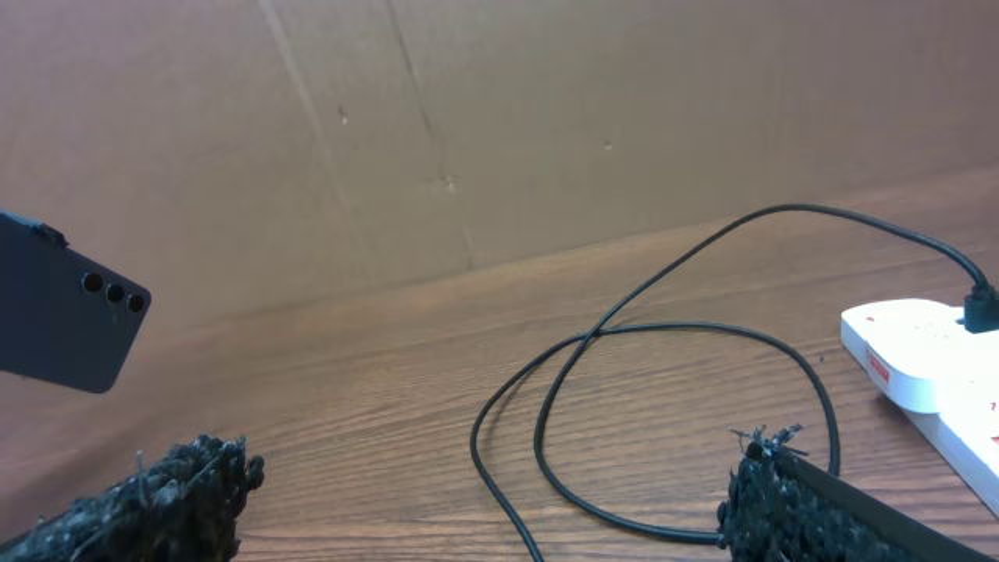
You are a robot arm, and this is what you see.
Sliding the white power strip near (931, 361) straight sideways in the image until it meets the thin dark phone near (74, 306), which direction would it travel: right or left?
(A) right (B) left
B
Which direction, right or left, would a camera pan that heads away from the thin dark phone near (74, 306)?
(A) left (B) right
B
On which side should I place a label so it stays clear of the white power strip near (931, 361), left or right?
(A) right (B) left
B
